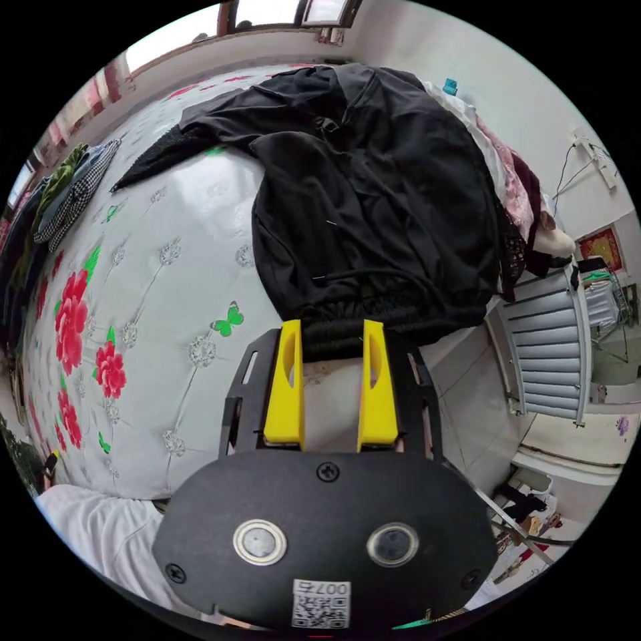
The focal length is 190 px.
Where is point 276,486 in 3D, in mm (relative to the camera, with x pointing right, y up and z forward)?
(-13, -44, 41)

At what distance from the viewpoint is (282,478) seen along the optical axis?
0.141 ft

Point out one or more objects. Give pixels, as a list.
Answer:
- pants [387, 193]

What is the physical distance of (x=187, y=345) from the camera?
15.5 cm

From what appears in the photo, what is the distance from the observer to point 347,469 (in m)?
0.04

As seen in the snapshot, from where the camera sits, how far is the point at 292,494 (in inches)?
1.54

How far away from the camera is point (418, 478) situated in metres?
0.04

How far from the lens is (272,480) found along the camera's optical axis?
1.67 inches

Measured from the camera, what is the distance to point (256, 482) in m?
0.04

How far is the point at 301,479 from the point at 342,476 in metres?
0.01

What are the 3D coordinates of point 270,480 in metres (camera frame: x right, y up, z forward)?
(-0.015, -0.043, 0.042)

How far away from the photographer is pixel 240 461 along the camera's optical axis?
1.84 inches
